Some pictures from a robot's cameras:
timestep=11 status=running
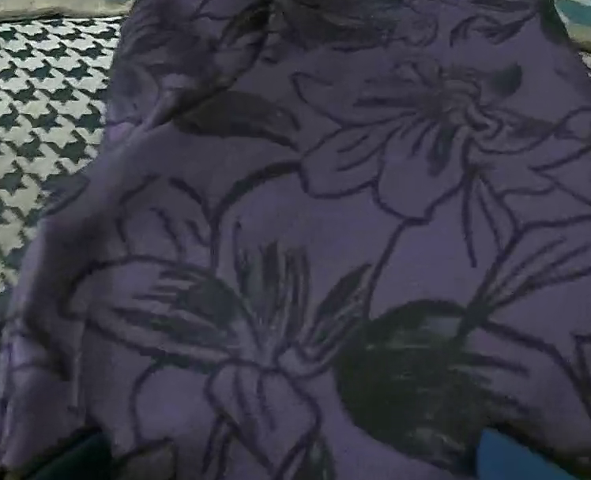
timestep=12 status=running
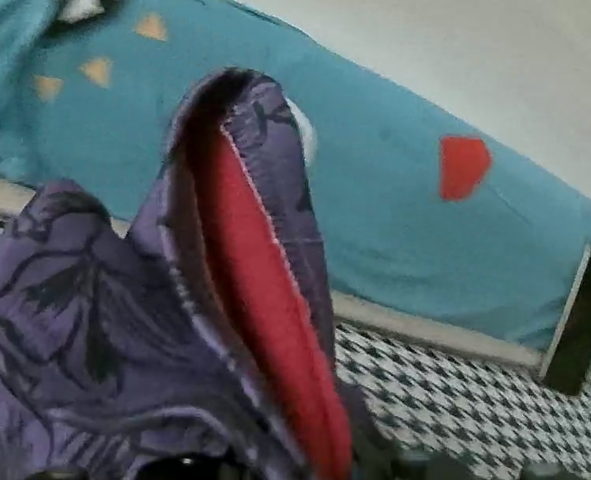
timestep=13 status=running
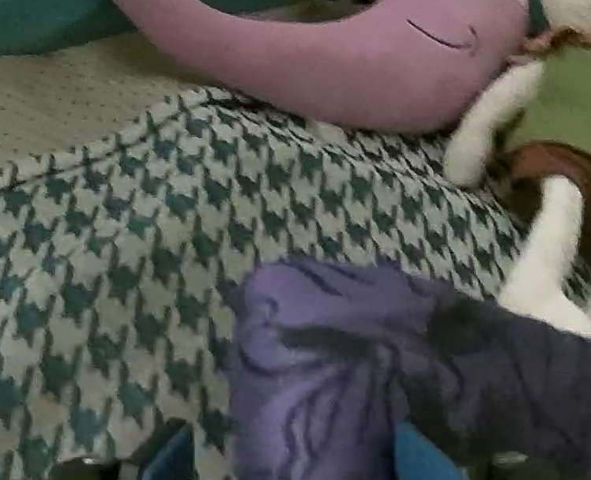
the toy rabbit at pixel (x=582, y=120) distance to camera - 345 mm.
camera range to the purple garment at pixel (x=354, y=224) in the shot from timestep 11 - 193 mm.
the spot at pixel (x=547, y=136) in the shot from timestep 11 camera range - 214 mm.
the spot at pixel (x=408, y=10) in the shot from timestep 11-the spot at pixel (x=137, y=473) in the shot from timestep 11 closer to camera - The spot at pixel (x=137, y=473) in the shot from timestep 11.
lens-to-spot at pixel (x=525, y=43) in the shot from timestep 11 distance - 254 mm.
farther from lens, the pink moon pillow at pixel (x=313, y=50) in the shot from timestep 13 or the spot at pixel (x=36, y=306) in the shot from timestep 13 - The pink moon pillow at pixel (x=313, y=50) in the shot from timestep 13.
